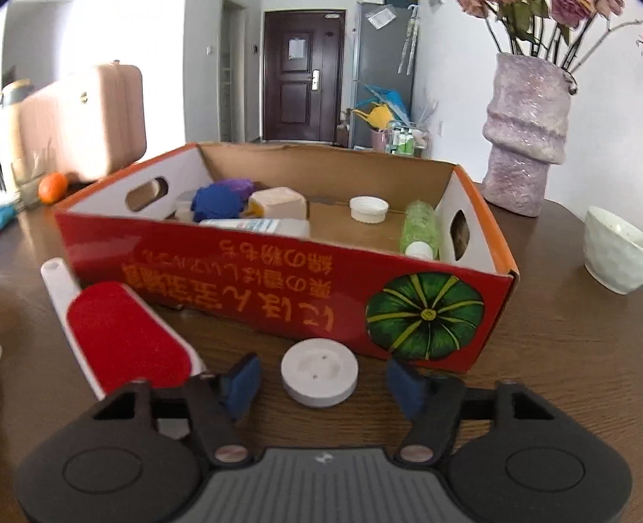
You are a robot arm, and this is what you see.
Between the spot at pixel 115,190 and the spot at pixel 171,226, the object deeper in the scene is the spot at pixel 115,190.
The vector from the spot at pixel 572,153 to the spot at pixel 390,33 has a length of 254.0 centimeters.
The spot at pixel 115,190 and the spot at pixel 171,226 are 16.0 centimeters apart.
